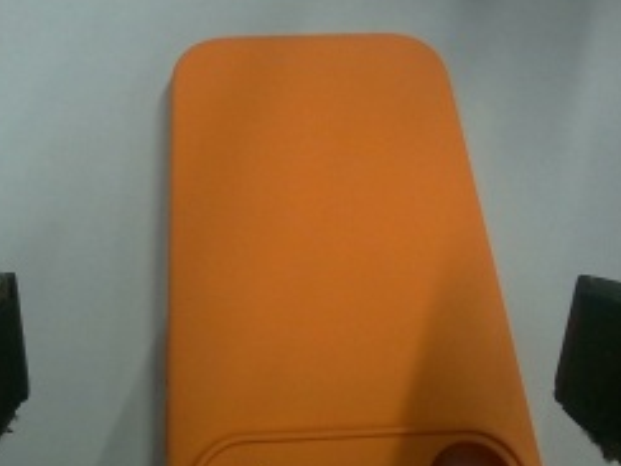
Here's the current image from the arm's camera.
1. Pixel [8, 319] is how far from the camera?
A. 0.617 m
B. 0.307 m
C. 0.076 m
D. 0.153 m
C
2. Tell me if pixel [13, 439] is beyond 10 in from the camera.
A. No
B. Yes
A
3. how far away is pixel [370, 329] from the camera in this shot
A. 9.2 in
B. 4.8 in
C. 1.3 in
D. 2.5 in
B
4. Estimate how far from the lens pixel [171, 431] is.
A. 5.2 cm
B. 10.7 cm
B
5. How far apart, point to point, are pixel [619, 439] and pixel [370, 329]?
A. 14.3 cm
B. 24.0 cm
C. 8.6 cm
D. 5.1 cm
D
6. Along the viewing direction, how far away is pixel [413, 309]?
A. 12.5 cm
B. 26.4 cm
A
